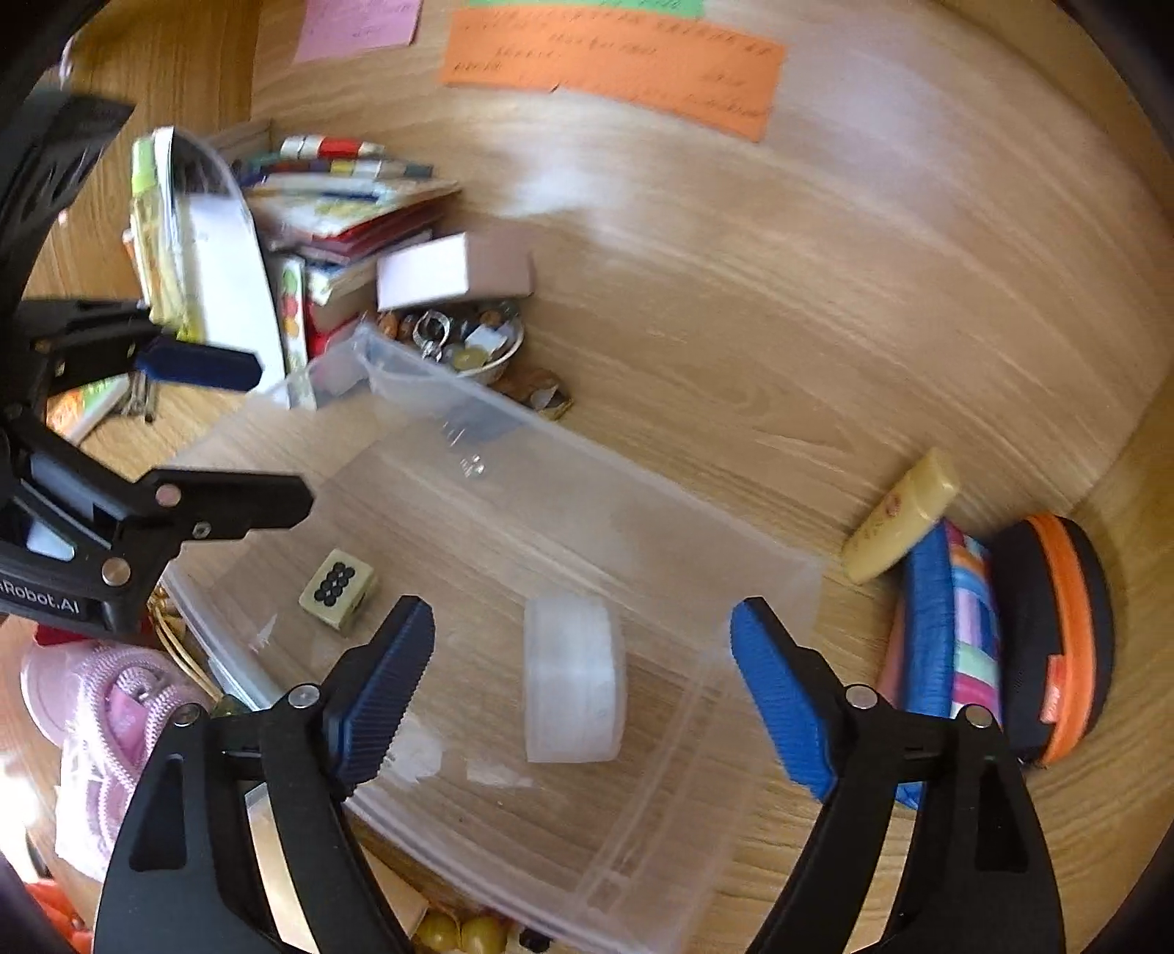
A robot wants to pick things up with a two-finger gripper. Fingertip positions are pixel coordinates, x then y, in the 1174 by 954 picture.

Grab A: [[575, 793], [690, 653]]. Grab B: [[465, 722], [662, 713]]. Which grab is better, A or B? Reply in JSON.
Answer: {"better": "B", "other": "slips"}

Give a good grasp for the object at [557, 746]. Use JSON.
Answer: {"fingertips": [[491, 691], [635, 691]]}

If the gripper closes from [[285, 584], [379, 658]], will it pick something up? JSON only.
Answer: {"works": true}

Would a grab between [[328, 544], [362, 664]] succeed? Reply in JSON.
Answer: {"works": true}

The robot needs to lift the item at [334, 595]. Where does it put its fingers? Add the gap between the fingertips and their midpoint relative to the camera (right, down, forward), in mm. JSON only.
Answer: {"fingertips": [[307, 579], [383, 622]], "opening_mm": 48, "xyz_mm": [-114, 54, 191]}

